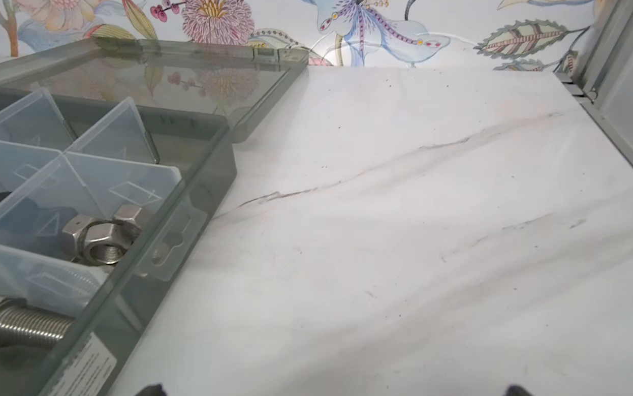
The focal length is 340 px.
**Point x=17, y=191 or point x=73, y=171, farther from camera? Use a full sentence.**
Given point x=17, y=191 and point x=73, y=171, the farther one from the lens is point x=73, y=171.

**Point x=310, y=298 or point x=134, y=134, farther from camera? Use a full sentence.**
Given point x=310, y=298 and point x=134, y=134, the farther one from the lens is point x=134, y=134.

**how far away is point x=549, y=302 from the camera in this shot
Use a full sentence.**
The estimated depth of point x=549, y=302 from the camera is 19.3 centimetres.

